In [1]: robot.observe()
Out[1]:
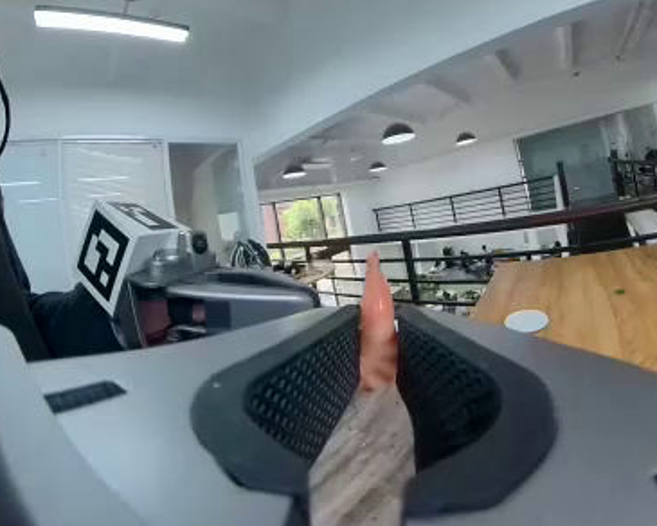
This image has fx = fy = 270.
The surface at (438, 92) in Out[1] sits 4.16 meters from the camera.
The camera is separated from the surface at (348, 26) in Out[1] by 1.59 meters.
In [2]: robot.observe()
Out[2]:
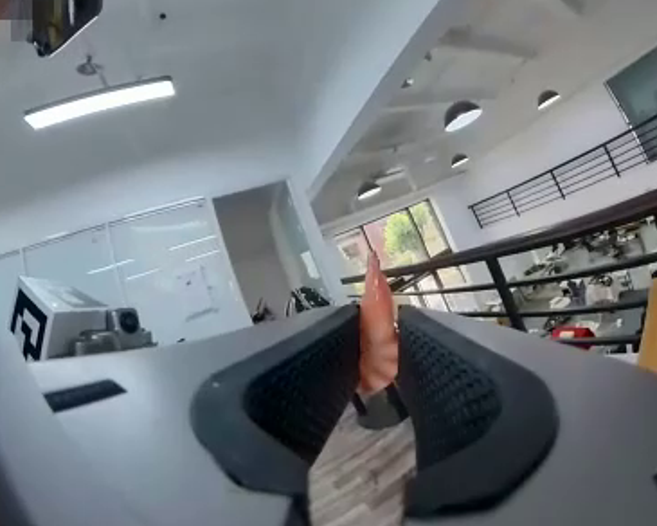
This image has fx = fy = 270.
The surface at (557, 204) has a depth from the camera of 4.29 meters.
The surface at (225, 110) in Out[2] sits 2.59 meters from the camera.
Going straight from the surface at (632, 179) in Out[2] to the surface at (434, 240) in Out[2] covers 4.54 meters.
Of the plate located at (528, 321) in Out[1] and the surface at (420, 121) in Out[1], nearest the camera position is the plate located at (528, 321) in Out[1].
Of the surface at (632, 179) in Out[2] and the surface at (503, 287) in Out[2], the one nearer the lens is the surface at (503, 287) in Out[2].
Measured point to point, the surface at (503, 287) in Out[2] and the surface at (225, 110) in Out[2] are 2.97 meters apart.
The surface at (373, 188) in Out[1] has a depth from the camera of 7.58 meters.
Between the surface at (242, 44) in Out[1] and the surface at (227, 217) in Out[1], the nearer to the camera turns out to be the surface at (242, 44) in Out[1].
